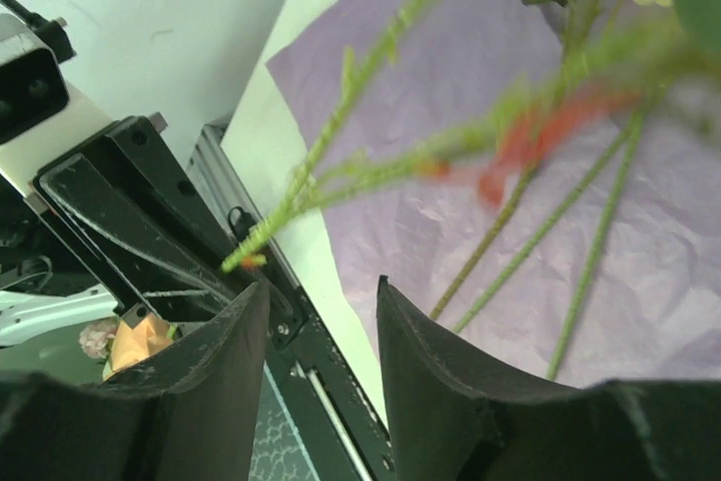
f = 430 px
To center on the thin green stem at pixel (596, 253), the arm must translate right.
